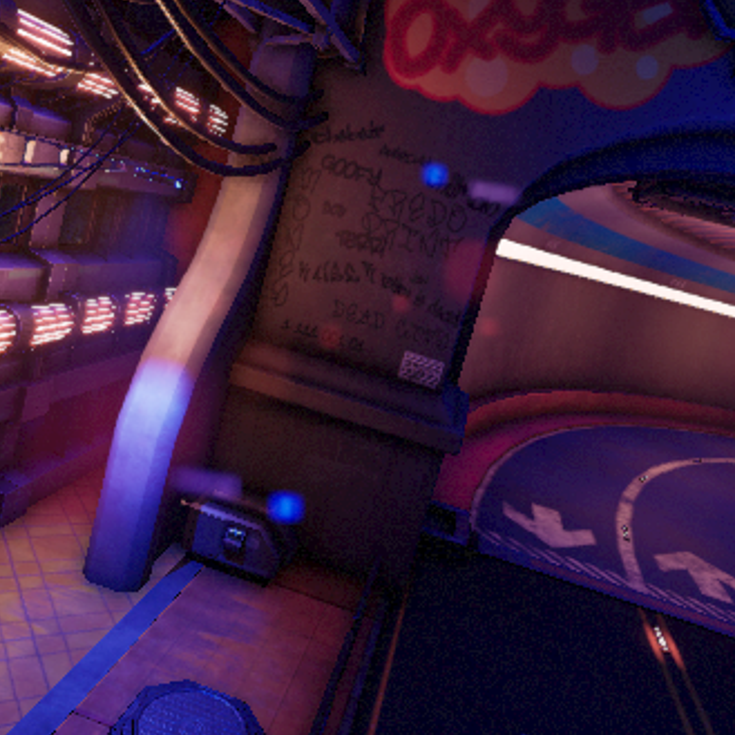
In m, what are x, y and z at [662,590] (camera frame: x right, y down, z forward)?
(8.44, 6.31, 20.96)

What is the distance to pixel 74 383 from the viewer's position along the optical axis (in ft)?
51.7

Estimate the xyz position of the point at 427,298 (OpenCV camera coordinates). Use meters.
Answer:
(1.32, -1.57, 15.62)

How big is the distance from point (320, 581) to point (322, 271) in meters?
6.80

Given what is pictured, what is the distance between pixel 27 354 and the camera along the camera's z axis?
14.1 m

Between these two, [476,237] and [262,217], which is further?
[476,237]

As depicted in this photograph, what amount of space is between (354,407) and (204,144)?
8007 mm

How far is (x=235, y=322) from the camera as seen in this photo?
1520 centimetres

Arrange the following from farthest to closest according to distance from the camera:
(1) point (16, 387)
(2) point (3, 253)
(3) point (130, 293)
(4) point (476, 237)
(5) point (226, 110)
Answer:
1. (5) point (226, 110)
2. (3) point (130, 293)
3. (4) point (476, 237)
4. (1) point (16, 387)
5. (2) point (3, 253)

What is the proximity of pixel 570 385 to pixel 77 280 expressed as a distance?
3260 centimetres

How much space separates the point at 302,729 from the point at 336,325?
7980 millimetres

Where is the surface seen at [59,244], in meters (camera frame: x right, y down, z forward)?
(-6.32, -2.56, 14.51)

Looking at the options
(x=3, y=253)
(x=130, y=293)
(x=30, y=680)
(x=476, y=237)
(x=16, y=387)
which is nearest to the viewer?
(x=30, y=680)

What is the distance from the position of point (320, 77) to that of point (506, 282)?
55.0ft

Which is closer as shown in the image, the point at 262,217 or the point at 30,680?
the point at 30,680

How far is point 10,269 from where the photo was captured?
12.4 metres

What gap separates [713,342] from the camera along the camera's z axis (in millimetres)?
48957

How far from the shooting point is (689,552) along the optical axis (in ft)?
80.7

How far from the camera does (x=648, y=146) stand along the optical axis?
54.6 feet

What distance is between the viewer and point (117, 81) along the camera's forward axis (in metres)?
7.80

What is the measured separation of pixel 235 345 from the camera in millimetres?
15671

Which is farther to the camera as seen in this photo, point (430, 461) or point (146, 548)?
point (430, 461)

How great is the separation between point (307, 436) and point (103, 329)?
4996mm
